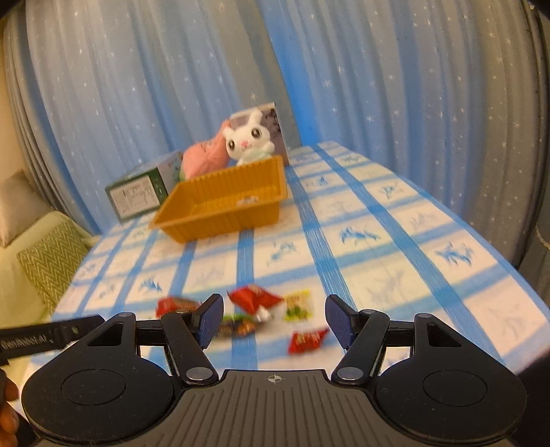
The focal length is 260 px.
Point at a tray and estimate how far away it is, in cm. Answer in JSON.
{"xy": [220, 220], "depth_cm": 45.9}
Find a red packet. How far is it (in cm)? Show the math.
Position in the image: (306, 340)
Endpoints: (288, 344), (324, 339)
Apparent size = √((324 − 288)² + (344 − 339)²) = 36 px
Physical size ≈ 3.5 cm
Depth = focal length × physical size ÷ apparent size = 260 × 3.5 ÷ 36 = 25.3 cm
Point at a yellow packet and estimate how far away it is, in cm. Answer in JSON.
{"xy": [297, 304], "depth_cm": 28.6}
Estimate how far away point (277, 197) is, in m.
0.423
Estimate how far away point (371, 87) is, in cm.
73.9
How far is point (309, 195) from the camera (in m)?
0.537
